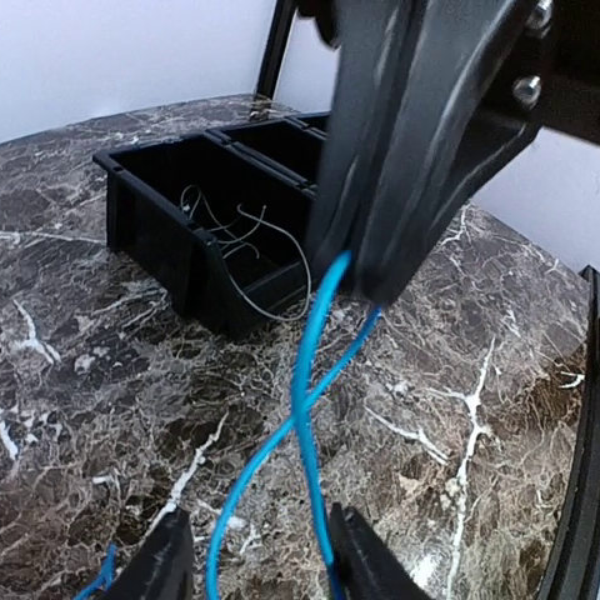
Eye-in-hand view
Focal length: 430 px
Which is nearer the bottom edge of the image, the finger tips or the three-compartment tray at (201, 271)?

the finger tips

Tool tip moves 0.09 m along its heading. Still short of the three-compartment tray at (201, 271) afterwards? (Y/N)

Y

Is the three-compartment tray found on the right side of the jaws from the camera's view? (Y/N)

N

